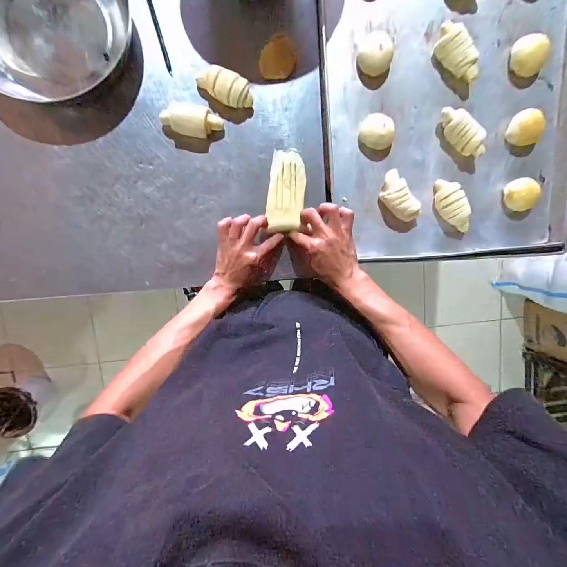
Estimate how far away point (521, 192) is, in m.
0.52
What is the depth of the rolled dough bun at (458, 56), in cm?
48.0
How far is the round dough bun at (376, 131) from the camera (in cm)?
48.7
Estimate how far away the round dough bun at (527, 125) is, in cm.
51.5
